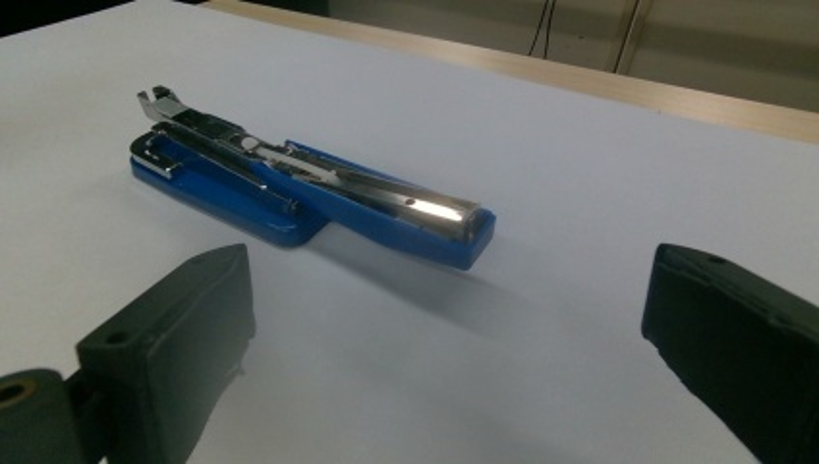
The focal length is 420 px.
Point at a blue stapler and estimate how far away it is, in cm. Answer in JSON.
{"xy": [282, 188], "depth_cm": 19.3}
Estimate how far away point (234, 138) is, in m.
0.213
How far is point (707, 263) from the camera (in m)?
0.077
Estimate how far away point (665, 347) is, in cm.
8.1
